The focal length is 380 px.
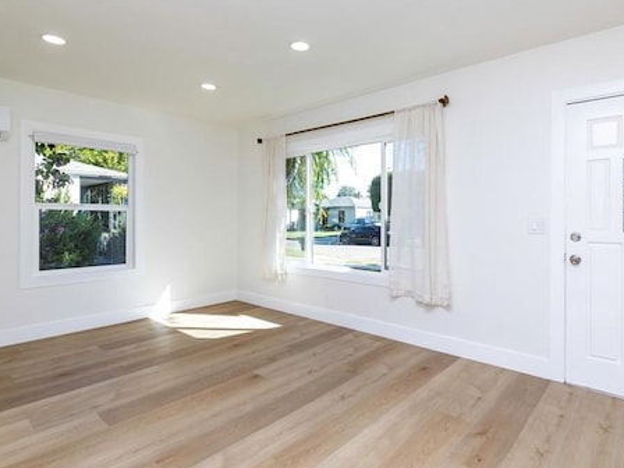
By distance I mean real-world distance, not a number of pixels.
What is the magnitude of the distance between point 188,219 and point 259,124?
1.60 m

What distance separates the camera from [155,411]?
2.55m

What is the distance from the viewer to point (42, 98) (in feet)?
13.1

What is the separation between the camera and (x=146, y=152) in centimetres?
471

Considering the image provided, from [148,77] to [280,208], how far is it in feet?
6.75

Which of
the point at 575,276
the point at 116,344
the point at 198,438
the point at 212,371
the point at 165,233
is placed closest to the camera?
the point at 198,438

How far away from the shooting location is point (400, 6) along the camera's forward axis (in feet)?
7.37

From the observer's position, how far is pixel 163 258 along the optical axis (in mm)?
4937

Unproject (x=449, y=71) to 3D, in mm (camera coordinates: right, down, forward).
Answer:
(1240, -1461, 3260)

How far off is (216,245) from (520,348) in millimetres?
3979

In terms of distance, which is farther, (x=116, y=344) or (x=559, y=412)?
(x=116, y=344)

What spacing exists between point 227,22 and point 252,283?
3.60 m

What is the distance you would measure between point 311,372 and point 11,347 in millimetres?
2878

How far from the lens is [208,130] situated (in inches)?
207

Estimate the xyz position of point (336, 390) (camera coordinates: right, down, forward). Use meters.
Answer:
(0.19, 1.11, 2.76)

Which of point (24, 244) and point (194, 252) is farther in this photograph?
point (194, 252)

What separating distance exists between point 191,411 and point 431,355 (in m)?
1.99

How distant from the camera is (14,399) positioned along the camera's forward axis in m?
2.77

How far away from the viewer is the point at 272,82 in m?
3.64

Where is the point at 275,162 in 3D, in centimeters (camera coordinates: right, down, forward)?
(-46, -94, 492)

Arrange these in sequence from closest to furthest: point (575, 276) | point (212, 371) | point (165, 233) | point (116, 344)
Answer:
point (575, 276)
point (212, 371)
point (116, 344)
point (165, 233)

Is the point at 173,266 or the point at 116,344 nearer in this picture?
the point at 116,344

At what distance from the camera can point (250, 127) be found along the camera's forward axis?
17.7 feet
